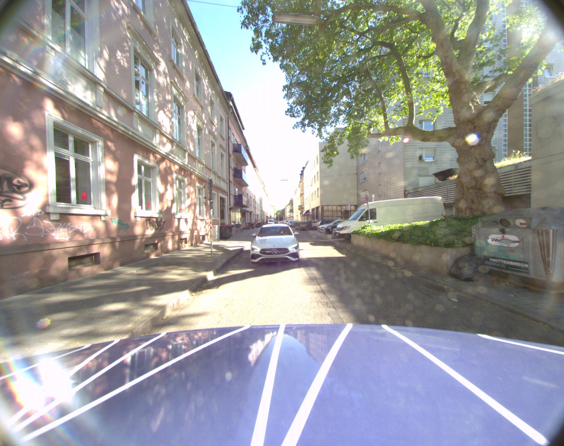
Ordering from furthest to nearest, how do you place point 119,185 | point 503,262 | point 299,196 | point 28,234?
point 299,196, point 119,185, point 503,262, point 28,234

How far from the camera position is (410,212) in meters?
12.4

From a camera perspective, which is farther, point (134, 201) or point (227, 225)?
point (227, 225)

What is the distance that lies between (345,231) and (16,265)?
1260 cm

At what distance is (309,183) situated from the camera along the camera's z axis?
140ft

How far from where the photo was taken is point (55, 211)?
4.45 m

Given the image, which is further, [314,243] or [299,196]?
[299,196]

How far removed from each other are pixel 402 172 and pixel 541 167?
1097 centimetres

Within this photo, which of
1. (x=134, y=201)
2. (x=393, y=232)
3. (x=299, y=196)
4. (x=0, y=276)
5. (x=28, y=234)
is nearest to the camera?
(x=0, y=276)

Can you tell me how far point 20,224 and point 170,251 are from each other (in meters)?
5.03

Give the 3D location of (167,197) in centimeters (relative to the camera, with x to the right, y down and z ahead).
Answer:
(-501, -119, 861)

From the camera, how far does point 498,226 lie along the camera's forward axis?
14.5ft

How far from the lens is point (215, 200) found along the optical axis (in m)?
15.2

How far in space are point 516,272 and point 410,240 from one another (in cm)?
264

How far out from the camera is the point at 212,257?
8379 millimetres

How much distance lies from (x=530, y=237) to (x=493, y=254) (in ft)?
2.51

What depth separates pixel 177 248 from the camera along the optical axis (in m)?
9.18

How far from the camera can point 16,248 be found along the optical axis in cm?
367

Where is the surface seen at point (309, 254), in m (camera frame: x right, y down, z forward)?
(1.27, 1.43, 9.67)

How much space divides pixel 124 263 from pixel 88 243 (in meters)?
1.24

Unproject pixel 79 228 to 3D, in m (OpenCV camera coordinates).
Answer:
(-4.95, 0.07, 4.82)

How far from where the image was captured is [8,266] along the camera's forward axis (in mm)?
3518

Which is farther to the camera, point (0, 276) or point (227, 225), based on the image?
point (227, 225)
